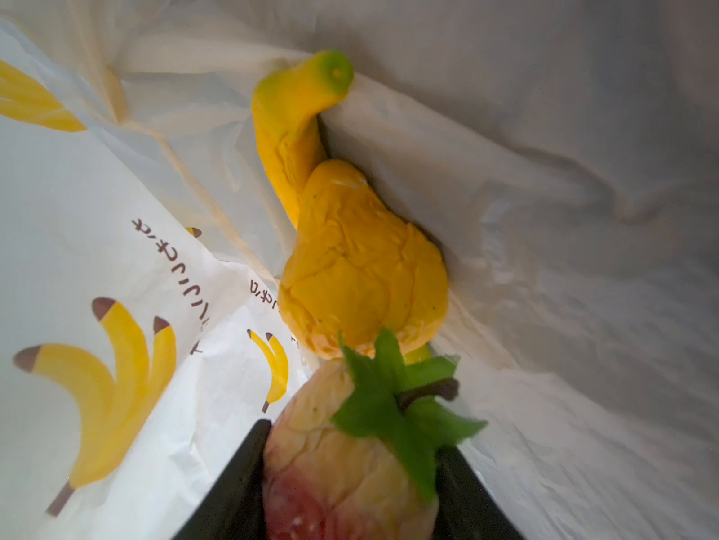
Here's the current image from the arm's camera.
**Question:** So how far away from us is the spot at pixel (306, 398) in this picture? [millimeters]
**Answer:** 76 mm

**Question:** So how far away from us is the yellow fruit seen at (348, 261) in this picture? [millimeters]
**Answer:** 98 mm

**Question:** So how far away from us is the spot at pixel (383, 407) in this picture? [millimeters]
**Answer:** 74 mm

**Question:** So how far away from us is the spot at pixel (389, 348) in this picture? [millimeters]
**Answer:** 85 mm

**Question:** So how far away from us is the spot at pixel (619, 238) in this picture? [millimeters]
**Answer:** 60 mm

